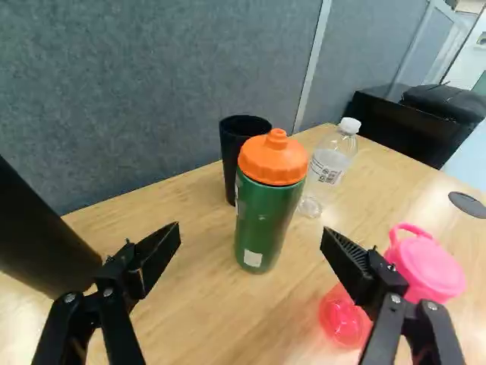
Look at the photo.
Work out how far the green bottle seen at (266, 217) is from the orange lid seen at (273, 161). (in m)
0.061 meters.

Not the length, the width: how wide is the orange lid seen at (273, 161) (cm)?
6.6 centimeters.

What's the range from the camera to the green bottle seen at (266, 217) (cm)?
18.7 centimeters.

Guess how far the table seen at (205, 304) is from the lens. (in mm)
252 millimeters.

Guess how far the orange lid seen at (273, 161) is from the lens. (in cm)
15.7 centimeters.

